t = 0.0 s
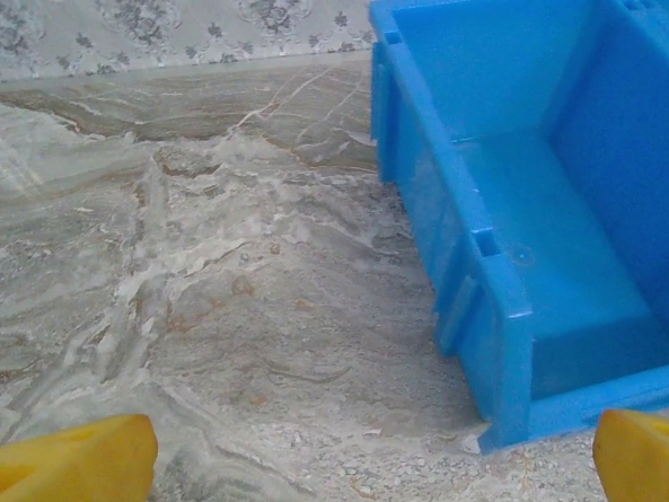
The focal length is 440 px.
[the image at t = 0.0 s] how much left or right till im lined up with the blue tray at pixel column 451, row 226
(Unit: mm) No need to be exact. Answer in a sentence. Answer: Seen from the wrist camera, the blue tray at pixel column 451, row 226 is offset from the fingertips by 35 millimetres right.
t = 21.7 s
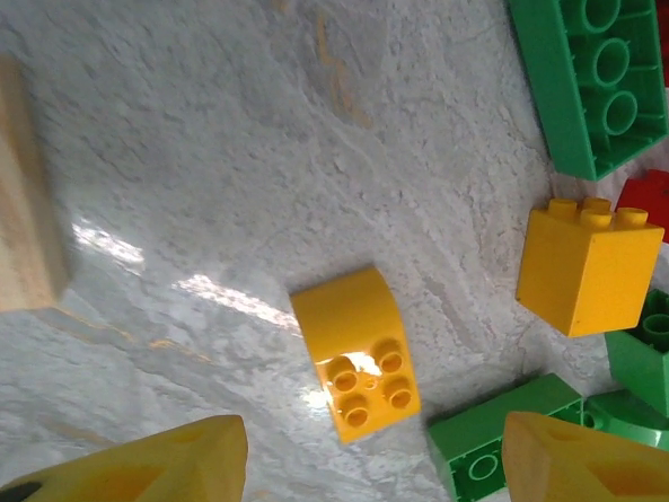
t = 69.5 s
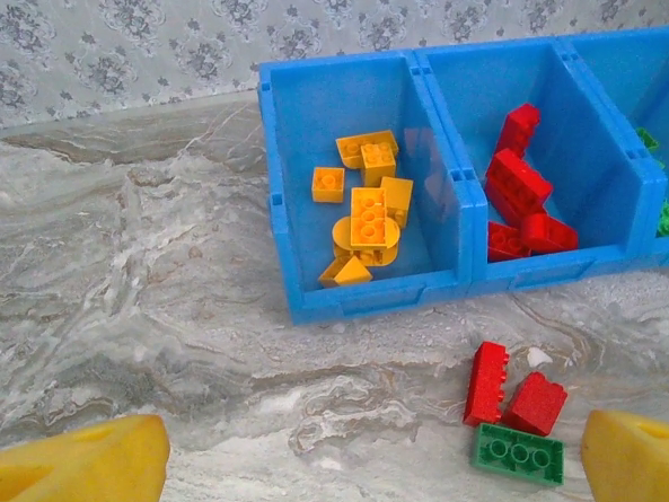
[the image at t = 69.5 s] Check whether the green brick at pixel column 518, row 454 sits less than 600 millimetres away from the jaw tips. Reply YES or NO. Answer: YES
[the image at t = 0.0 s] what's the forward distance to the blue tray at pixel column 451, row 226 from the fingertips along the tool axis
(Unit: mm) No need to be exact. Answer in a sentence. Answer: Along the tool axis, the blue tray at pixel column 451, row 226 sits beyond the tool tip by 115 millimetres.
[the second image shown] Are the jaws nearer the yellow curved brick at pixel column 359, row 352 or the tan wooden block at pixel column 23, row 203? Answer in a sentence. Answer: Given the yellow curved brick at pixel column 359, row 352 and the tan wooden block at pixel column 23, row 203, the closer one to the gripper is the yellow curved brick.
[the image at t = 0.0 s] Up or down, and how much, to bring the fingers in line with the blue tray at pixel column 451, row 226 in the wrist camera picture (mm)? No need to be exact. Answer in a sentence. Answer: The gripper-frame vertical offset from the gripper line to the blue tray at pixel column 451, row 226 comes out to 6 millimetres up.
